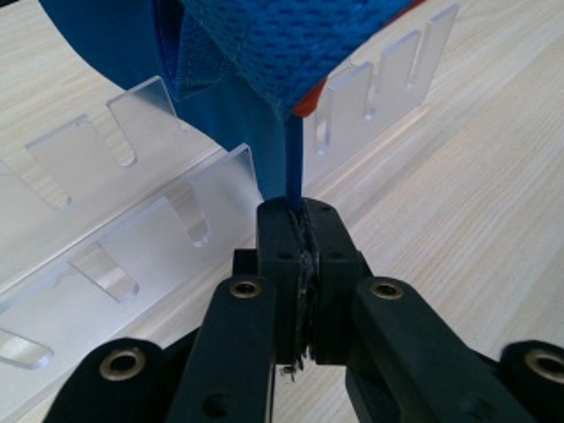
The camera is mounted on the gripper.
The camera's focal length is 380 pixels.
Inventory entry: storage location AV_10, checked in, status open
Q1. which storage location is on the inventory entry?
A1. The storage location is AV_10.

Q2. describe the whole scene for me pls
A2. A black two-jaw gripper is pinching the edge of a blue textured fabric item with a bit of orange-red showing. Clear plastic panels with slots cut into them stand behind and beside it. Everything sits over a pale wood-grain surface.

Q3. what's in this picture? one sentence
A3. A close-up of a black gripper holding a piece of blue fabric next to clear slotted plastic panels on a light wood-grain surface.

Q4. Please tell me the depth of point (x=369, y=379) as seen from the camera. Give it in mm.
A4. It's roughly 75 mm from the lens.

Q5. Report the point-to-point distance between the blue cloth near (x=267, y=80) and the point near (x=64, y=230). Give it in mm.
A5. They're about 166 mm apart.

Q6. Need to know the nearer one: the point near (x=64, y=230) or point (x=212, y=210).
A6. Closer: point (x=212, y=210)

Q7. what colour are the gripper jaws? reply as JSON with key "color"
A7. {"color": "black"}

